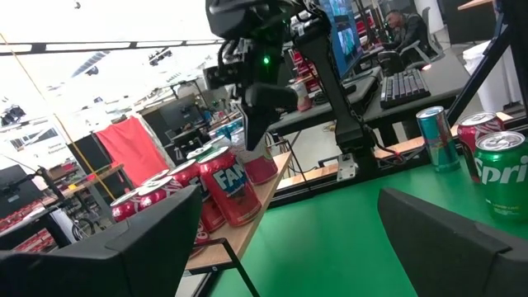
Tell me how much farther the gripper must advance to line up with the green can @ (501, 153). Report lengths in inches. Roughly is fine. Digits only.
9
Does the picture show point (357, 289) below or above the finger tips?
below
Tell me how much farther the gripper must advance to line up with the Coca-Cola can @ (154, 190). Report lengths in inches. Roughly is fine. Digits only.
9
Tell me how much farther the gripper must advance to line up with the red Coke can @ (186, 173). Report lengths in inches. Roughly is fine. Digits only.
12
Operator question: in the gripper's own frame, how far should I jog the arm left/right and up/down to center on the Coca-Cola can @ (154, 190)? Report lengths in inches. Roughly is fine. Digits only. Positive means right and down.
-7, 5
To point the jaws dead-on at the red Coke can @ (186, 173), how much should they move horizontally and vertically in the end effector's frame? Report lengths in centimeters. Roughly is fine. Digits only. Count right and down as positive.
-14, 13
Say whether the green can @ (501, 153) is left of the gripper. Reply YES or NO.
NO
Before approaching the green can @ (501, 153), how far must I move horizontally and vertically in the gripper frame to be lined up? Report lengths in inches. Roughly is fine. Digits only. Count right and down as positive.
12, 3
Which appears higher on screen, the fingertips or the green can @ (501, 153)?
the green can @ (501, 153)
